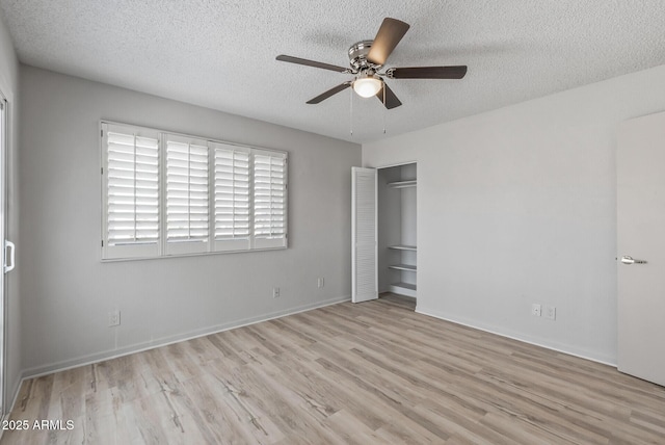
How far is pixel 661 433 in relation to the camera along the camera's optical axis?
1929 mm

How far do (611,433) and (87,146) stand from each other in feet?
14.6

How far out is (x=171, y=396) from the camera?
2.34 meters

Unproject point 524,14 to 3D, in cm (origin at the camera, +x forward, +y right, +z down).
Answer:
(194, 117, -128)

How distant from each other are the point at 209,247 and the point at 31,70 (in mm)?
2109

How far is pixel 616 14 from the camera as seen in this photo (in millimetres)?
1922

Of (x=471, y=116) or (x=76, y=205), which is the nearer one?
(x=76, y=205)

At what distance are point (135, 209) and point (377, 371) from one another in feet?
8.86

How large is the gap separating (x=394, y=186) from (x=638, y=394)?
3.84m

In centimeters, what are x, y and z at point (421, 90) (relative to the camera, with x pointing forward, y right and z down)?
(307, 86, -127)

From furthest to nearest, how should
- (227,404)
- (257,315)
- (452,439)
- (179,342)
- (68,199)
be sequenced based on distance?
(257,315), (179,342), (68,199), (227,404), (452,439)

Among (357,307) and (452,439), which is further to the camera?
(357,307)

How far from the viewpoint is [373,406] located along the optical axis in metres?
2.22

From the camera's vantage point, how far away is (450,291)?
4074 mm

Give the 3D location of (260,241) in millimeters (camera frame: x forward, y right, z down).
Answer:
(3998, -912, 243)

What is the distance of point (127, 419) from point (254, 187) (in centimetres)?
256

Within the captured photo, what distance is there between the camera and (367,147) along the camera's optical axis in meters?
5.22

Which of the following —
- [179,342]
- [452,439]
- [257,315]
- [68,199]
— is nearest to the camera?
[452,439]

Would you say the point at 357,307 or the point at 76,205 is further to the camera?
the point at 357,307

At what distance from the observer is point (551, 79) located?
9.30 feet

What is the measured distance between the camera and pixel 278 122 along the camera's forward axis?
409 cm

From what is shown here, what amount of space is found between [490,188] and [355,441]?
3002 millimetres

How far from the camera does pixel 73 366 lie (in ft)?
9.10
